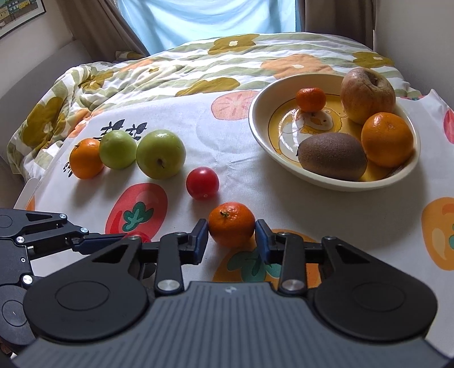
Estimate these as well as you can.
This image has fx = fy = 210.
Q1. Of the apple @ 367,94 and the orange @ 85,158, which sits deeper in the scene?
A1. the orange

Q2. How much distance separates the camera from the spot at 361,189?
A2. 143mm

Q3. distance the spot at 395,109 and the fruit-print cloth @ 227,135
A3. 219mm

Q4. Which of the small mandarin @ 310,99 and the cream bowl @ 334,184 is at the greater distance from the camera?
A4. the small mandarin

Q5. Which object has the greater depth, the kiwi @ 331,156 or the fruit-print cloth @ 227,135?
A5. the fruit-print cloth

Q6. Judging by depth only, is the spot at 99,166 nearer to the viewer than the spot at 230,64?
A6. yes

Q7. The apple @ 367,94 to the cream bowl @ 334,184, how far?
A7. 115mm

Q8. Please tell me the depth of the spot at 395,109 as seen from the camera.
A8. 192mm

